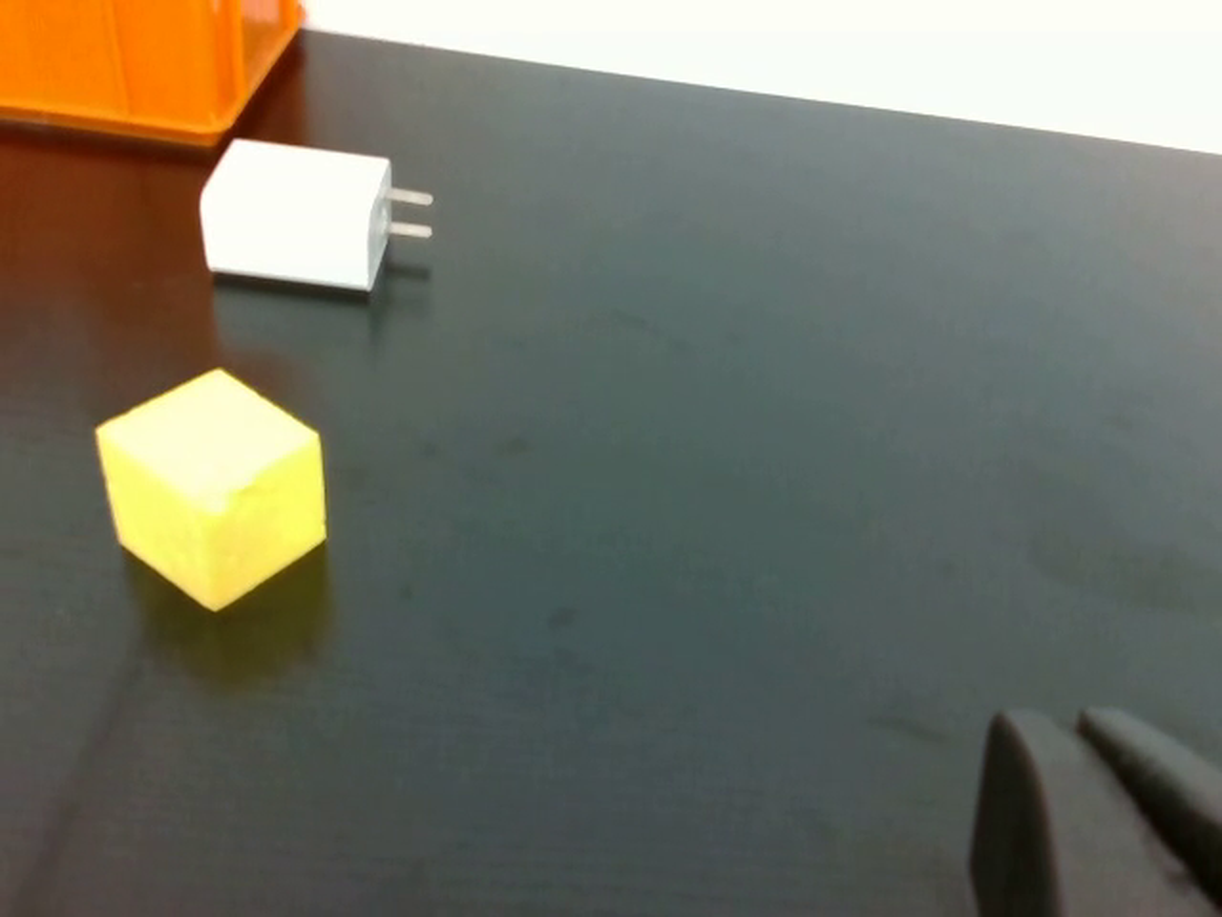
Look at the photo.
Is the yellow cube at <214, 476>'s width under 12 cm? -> Yes.
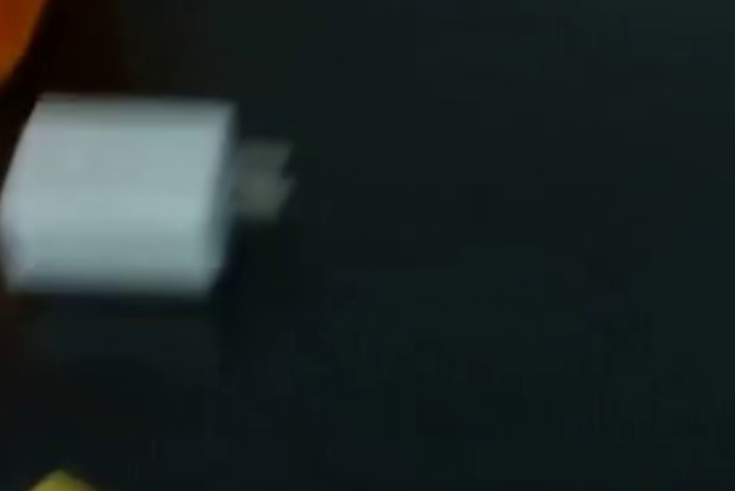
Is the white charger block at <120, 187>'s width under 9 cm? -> Yes.
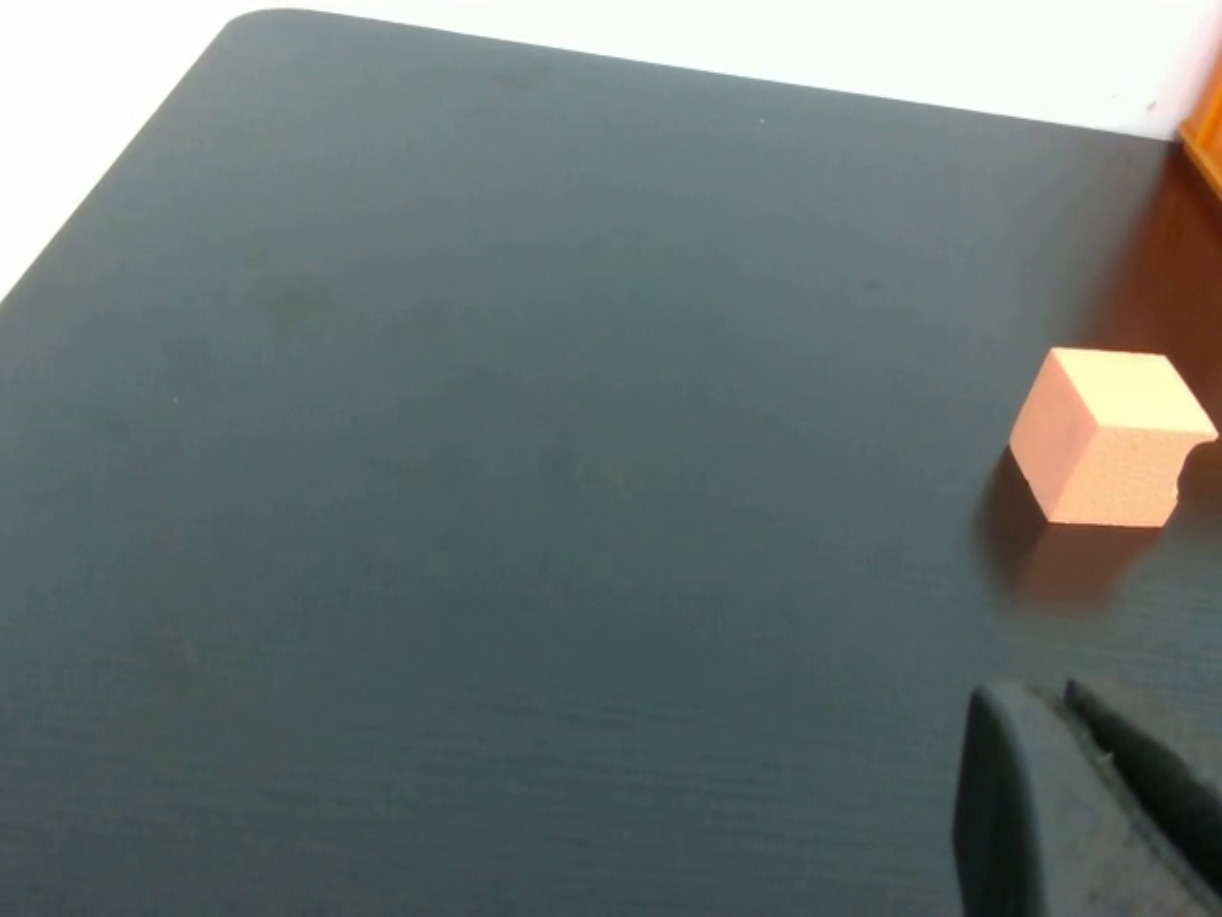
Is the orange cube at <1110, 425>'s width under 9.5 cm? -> Yes.
